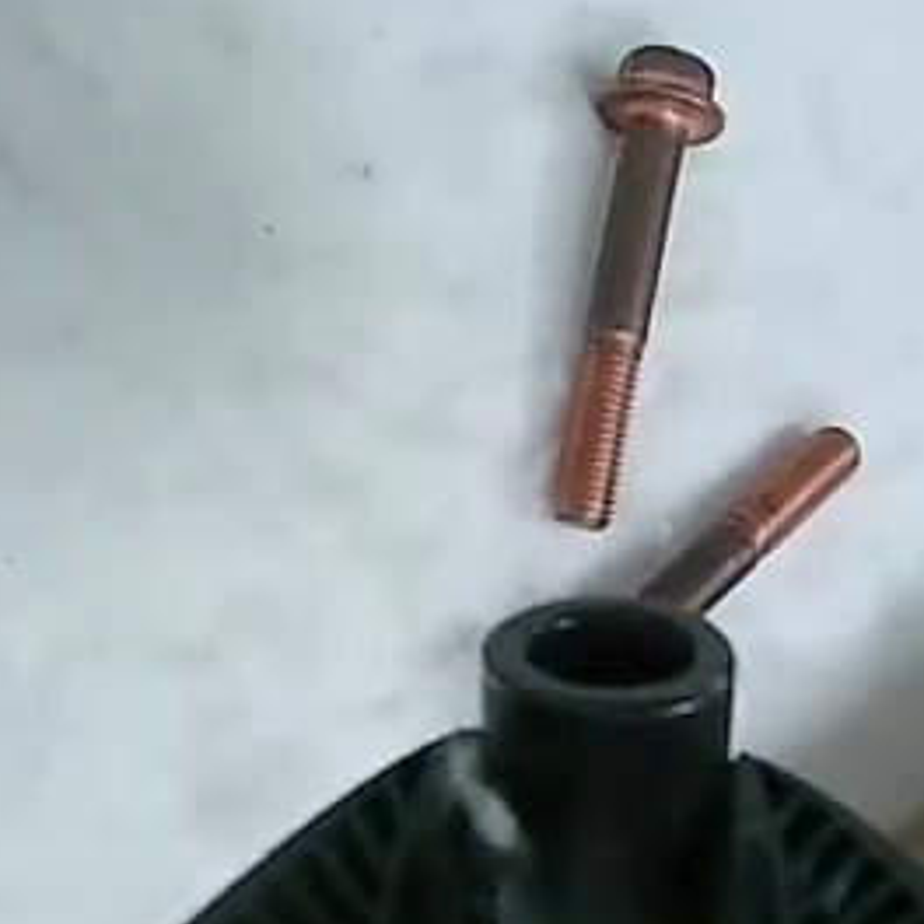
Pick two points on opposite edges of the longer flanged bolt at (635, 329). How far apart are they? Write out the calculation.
Actual size ≈ 8.1 cm
Edge pixels: (614, 506), (669, 51)
Apparent size = sqrt((669 - 614)^2 + (506 - 51)^2) = 458 px
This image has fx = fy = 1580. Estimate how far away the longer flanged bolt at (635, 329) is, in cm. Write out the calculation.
Distance from the camera = focal length * actual size / apparent size = 1580 * 8.1 / 458 = 27.9 cm
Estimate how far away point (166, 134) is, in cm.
24.8
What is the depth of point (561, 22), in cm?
28.0
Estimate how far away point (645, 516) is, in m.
0.277
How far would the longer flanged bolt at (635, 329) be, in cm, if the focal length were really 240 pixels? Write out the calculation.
Distance from the camera = focal length * actual size / apparent size = 240 * 8.1 / 458 = 4.2 cm
